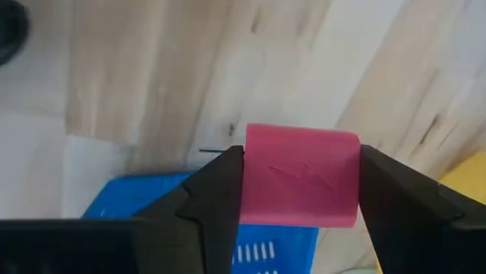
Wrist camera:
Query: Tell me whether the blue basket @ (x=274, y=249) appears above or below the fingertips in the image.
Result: Below.
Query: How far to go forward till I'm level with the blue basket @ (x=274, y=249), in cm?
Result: Around 11.4 centimeters.
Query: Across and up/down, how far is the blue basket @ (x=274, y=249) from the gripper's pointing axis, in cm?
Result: Left by 0.7 centimeters, down by 16.0 centimeters.
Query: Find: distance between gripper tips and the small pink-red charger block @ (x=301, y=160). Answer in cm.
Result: Around 0.8 centimeters.
